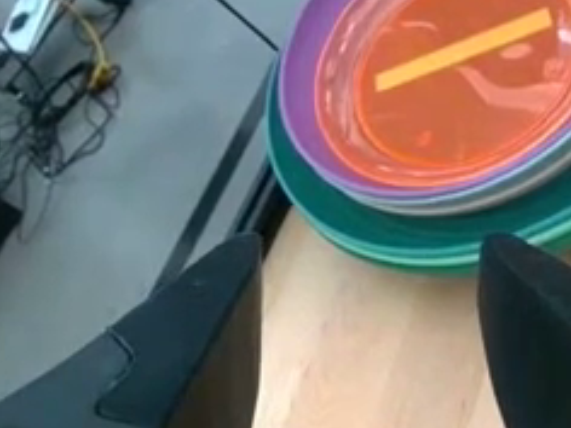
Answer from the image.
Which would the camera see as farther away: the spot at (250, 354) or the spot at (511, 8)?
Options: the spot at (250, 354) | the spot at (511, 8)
the spot at (511, 8)
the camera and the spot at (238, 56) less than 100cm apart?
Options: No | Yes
No
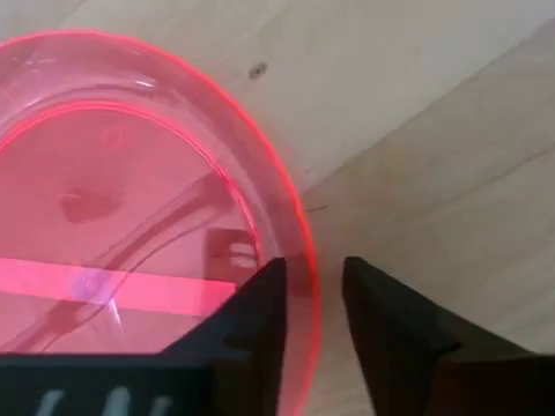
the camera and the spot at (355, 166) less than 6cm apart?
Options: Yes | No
No
